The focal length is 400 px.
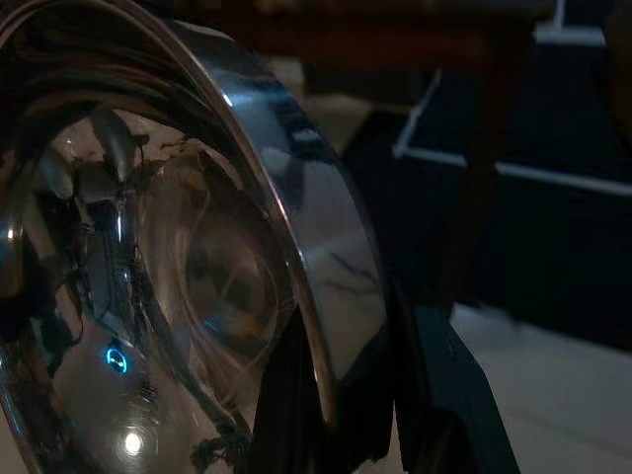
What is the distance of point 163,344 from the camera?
0.532 feet

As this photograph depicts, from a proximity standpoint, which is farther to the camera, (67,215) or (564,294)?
(564,294)

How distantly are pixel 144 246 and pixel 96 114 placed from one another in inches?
2.01

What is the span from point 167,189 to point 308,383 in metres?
0.097

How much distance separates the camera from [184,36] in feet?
0.224

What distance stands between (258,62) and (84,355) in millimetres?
150

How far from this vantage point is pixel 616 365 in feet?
2.700

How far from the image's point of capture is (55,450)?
0.157 metres

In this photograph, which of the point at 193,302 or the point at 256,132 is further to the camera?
the point at 193,302

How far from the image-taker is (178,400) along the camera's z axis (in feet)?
0.520

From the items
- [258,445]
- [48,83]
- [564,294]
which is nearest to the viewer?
[258,445]

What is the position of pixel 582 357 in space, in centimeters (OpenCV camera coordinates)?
(56.7, 26.8, 83.8)

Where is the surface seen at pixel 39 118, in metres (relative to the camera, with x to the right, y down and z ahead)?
(-0.095, -0.039, 0.137)

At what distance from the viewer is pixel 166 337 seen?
16.1 cm

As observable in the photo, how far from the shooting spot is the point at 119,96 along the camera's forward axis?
12.3 centimetres

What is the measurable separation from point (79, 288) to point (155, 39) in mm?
134

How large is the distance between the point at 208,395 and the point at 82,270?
7.4 cm

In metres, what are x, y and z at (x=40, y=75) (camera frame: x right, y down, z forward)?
(-0.083, -0.047, 0.120)

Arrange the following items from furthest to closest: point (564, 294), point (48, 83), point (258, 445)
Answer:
point (564, 294), point (48, 83), point (258, 445)

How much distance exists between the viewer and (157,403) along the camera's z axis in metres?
0.163

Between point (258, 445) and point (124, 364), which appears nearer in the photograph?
point (258, 445)

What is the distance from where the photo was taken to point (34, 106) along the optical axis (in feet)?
0.433

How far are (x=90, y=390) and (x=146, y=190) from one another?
90mm
